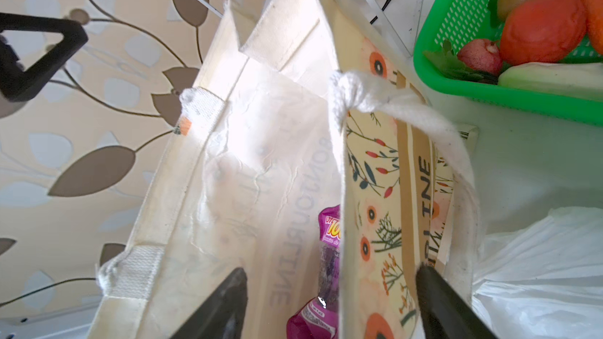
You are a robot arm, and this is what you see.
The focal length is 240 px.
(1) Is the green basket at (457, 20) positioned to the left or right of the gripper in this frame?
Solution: right
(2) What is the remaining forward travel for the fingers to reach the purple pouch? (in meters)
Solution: roughly 0.077 m
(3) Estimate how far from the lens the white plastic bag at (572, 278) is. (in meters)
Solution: roughly 0.199 m
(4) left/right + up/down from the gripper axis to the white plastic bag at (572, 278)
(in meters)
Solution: 0.200 m to the right; 0.096 m down
